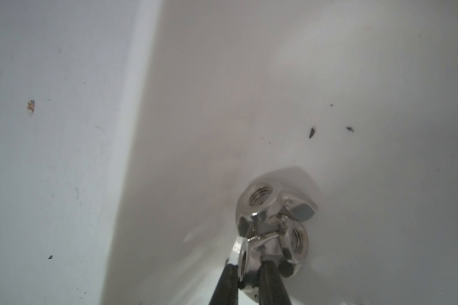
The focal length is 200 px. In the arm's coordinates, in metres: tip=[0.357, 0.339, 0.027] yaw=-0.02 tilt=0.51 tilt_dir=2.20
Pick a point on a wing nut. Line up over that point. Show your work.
Wing nut: pixel (271, 244)
Spot straight below the gripper: (245, 253)
Error right in the picture ~ 0.014 m
Error up in the picture ~ 0.009 m
Picture right, in the arm's axes = (cos(yaw), sin(yaw)) = (cos(-0.02), sin(-0.02)) = (1.000, -0.020)
Picture up, in the arm's axes = (-sin(yaw), cos(yaw)) = (0.020, 1.000)
Move = error right * picture right + error up * picture up = 0.014 * (1.000, -0.020) + 0.009 * (0.020, 1.000) = (0.014, 0.009) m
New position = tip + move = (0.357, 0.339) + (0.014, 0.009) = (0.371, 0.348) m
Length of the move = sqrt(0.014**2 + 0.009**2) = 0.017 m
Lined up before moving (within 0.02 m)? 0.017 < 0.02, so yes
